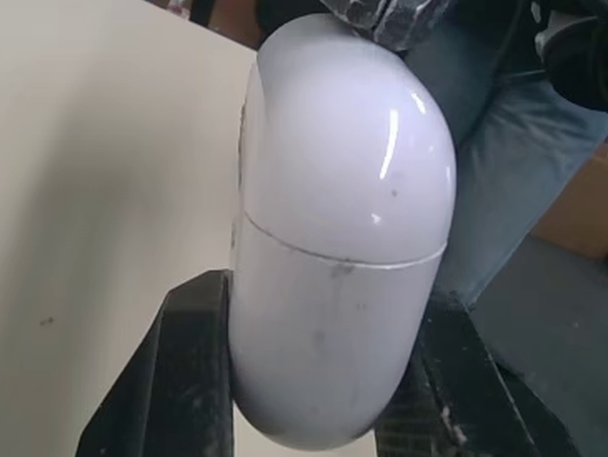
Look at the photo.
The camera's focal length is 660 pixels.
Along the viewing direction, how far away is the case at pixel (345,277)?
=> ~62 millimetres.
How far away from the viewer does pixel (323,231) sit?
=> ~61 millimetres.
Find the distance between pixel (249,301) and the camera.
=> ~67 millimetres.
camera to pixel (358,421) distance pls
=> ~70 millimetres.
How far into the scene is pixel (182,376), counting from the camera?
=> ~64 millimetres.
Is the camera closer to pixel (154,184) than to pixel (373,225)? Write 1 for yes and 0 for no.
=> 0
Estimate depth: pixel (122,397).
=> ~63 millimetres.
Pixel (373,225) and pixel (154,184): distance?
=> ~244 millimetres.
